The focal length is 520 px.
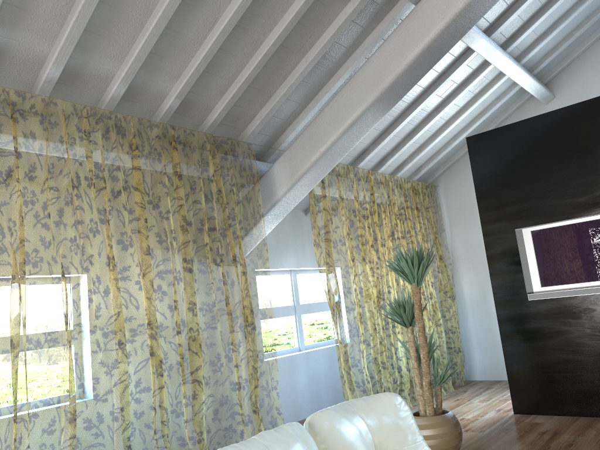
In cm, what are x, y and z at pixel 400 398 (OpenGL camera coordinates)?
(39, -67, -200)

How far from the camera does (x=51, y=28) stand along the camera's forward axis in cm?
291

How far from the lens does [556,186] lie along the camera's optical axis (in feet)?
14.8

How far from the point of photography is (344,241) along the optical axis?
1140 centimetres

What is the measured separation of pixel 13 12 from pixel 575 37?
537 centimetres

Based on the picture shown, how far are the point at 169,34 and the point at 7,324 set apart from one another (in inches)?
243

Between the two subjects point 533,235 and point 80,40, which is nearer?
point 80,40

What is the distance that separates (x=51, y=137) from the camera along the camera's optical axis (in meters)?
8.20

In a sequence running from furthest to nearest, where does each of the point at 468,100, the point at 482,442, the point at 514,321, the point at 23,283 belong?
the point at 23,283 > the point at 468,100 > the point at 514,321 > the point at 482,442

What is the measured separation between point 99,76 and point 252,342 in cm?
1020

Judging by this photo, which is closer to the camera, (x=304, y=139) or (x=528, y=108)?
(x=304, y=139)

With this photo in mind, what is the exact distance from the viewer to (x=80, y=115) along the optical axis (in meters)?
8.51

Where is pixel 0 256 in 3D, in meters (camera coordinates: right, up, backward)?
(-4.42, -0.46, -7.68)

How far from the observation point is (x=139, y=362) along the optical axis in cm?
812

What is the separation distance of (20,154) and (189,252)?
5.99m

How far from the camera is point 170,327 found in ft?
27.9

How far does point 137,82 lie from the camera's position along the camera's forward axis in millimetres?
3501

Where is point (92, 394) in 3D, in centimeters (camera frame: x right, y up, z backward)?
(-306, -250, -764)

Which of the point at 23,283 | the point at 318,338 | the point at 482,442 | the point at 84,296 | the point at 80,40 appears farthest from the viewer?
the point at 23,283

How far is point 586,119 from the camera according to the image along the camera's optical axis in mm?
4391

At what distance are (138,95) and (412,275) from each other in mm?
2362

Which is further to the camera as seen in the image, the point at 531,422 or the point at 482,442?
the point at 531,422

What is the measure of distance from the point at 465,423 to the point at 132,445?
502 cm
